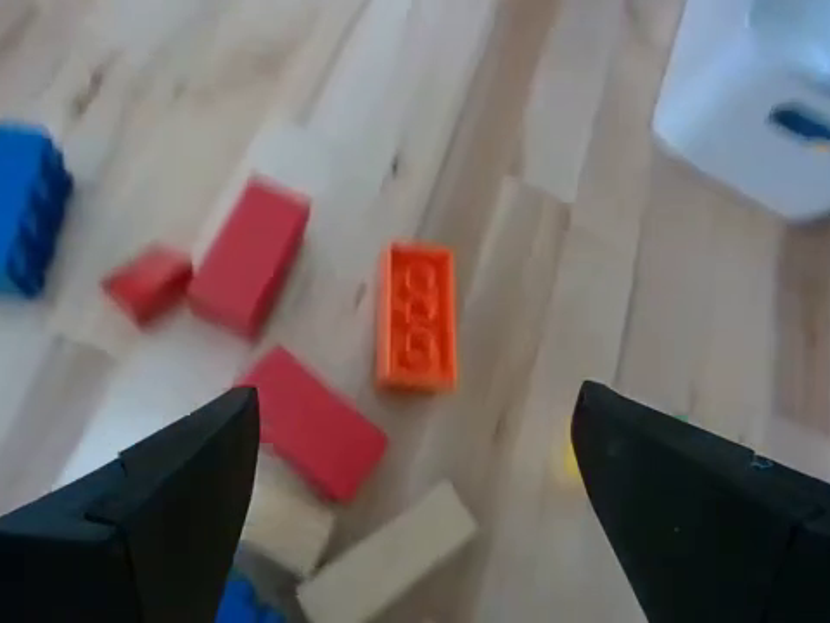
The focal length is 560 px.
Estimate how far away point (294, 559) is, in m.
0.21
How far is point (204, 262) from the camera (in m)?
0.23
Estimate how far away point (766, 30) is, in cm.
41.5
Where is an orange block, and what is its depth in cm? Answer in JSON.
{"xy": [415, 312], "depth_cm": 25.7}
